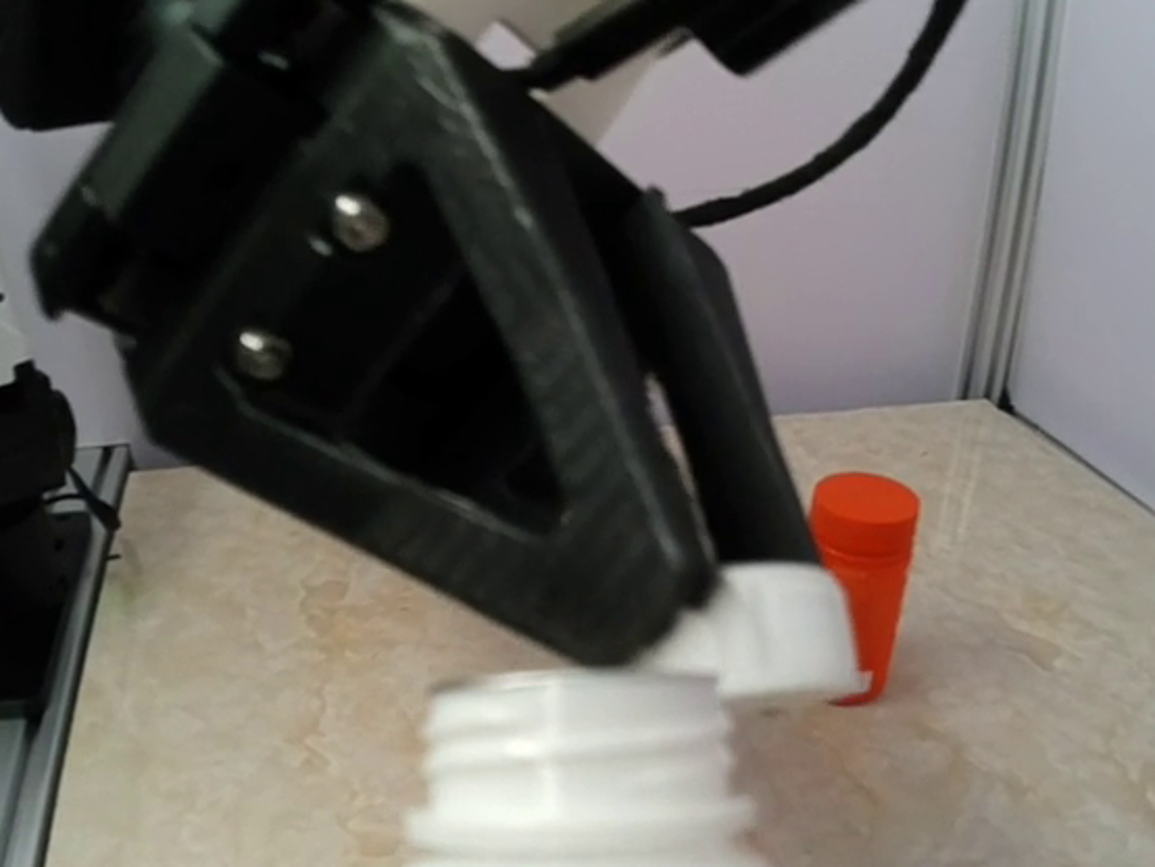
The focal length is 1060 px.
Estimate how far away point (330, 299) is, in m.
0.130
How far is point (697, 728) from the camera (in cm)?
8.0
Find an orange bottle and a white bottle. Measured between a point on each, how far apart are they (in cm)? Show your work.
Orange bottle: pixel (866, 513), depth ~ 48.2 cm
White bottle: pixel (582, 815), depth ~ 7.3 cm
Gap across the image ~ 13.4 cm
Depth gap = 48.2 - 7.3 = 40.9 cm
Distance = sqrt(gap across the image**2 + depth gap**2) = sqrt(13.4**2 + 40.9**2) = 43.0 cm
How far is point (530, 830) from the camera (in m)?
0.073
